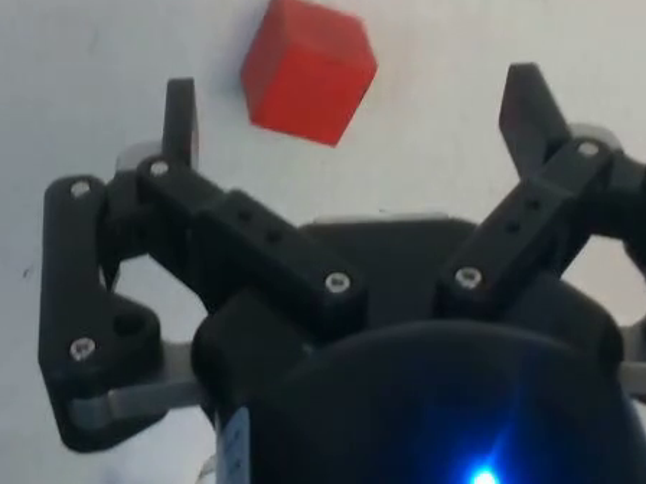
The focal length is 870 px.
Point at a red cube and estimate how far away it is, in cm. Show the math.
Pixel: (309, 64)
Opposite edges: (288, 133), (329, 8)
Span in the image = √((329 − 288)² + (133 − 8)²) = 132 px
True span ≈ 6.7 cm
Depth = focal length × true span / span in the image = 870 × 6.7 / 132 = 44.2 cm
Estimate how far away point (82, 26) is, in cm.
44.3
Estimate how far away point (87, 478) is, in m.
0.707
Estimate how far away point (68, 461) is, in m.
0.691
